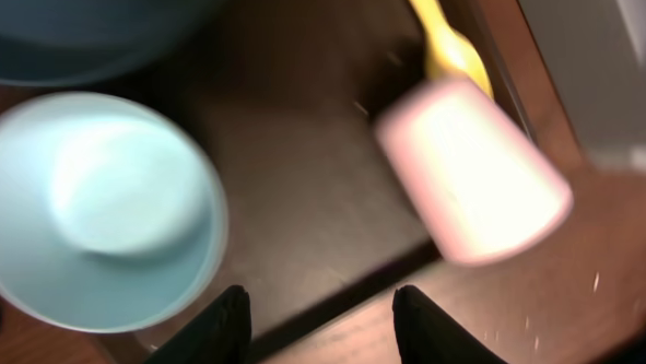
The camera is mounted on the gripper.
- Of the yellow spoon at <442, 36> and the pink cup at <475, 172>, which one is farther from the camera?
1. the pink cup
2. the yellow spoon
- 2
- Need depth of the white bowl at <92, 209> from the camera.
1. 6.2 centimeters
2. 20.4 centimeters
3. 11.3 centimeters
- 2
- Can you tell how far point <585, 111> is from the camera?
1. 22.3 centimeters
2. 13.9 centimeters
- 1
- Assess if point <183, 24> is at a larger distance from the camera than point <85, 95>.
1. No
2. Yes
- 2
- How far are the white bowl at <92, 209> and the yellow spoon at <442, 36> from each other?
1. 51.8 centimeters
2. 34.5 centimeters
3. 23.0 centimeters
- 3
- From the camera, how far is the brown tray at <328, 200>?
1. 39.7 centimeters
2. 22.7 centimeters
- 2
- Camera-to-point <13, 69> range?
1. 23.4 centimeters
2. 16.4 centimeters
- 2
